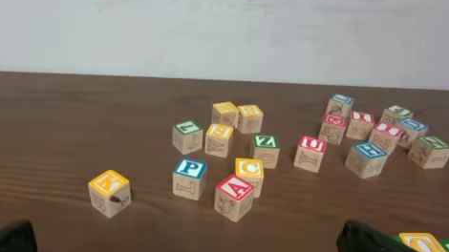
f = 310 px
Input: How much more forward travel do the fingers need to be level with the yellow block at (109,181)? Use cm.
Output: 18.8 cm.
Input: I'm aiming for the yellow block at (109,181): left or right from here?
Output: Left.
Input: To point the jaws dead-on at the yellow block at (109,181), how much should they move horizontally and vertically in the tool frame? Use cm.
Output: Left 7.6 cm / down 11.5 cm.
